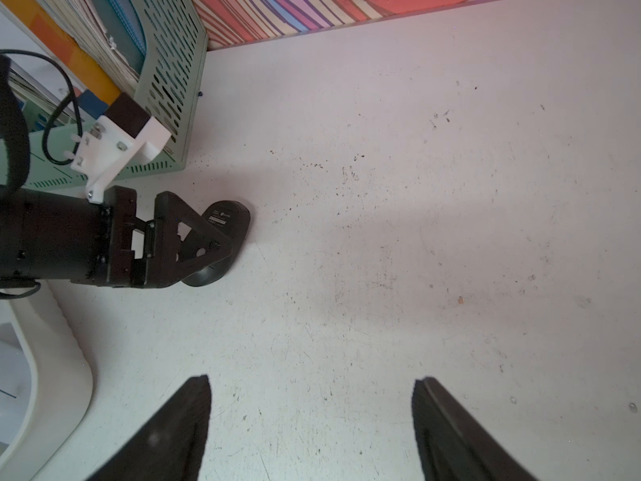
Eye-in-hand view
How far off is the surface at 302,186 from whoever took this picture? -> Roughly 0.318 meters.
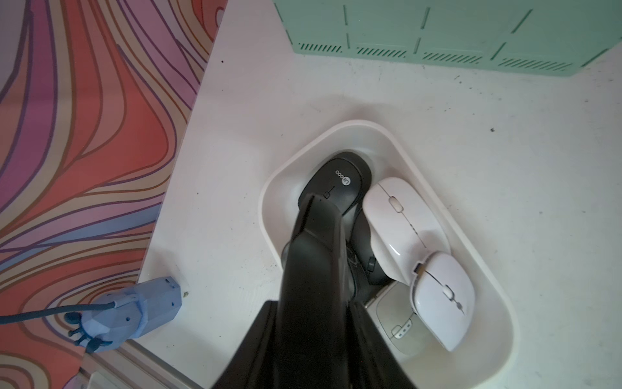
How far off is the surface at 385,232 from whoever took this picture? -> Roughly 0.205 meters.
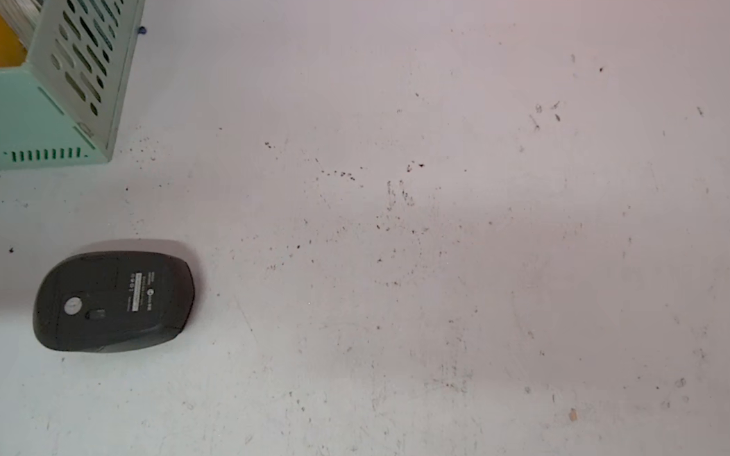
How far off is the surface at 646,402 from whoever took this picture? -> Roughly 0.262 meters.
